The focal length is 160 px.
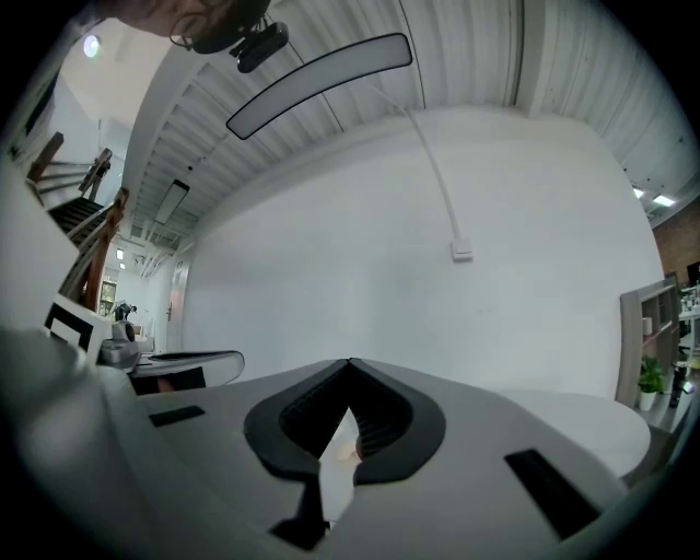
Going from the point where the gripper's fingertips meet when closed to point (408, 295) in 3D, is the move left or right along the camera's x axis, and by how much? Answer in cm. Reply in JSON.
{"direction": "right", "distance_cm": 26.2}

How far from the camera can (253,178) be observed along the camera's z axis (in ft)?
5.060

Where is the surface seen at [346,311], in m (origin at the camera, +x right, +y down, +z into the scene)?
(-0.019, 0.159, 0.791)

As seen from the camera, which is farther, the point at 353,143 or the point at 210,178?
the point at 210,178

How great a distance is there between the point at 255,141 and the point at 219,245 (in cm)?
111.5

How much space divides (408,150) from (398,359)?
3.907 feet

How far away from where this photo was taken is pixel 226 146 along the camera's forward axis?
1119 millimetres

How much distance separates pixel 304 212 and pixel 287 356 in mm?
916

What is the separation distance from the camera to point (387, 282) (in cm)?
74.4

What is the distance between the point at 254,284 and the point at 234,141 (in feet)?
4.585

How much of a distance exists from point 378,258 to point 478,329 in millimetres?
539

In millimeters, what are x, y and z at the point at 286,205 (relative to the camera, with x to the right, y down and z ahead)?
(-493, -565, 1164)

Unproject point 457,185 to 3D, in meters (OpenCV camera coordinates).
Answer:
(0.560, -0.486, 0.705)

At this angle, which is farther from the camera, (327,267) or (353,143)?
(353,143)

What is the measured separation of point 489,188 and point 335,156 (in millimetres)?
1054

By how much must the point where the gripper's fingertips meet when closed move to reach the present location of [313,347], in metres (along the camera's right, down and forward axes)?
(-0.185, 0.307, 0.708)

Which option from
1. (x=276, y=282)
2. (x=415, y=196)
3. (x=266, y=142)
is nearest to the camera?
(x=415, y=196)

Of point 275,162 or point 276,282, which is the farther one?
point 275,162

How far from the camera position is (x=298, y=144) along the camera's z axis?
49.81 inches

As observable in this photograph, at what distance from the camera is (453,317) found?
0.604 m

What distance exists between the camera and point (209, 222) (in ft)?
5.929

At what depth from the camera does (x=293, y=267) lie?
0.982 meters

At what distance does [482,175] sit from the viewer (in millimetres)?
657

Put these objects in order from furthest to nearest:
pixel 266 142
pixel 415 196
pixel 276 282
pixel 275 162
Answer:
pixel 275 162
pixel 266 142
pixel 276 282
pixel 415 196

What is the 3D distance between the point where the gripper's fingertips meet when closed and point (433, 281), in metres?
0.672

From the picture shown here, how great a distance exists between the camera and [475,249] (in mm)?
621

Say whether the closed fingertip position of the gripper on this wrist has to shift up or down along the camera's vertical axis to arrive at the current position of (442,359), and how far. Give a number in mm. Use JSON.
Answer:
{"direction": "down", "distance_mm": 276}
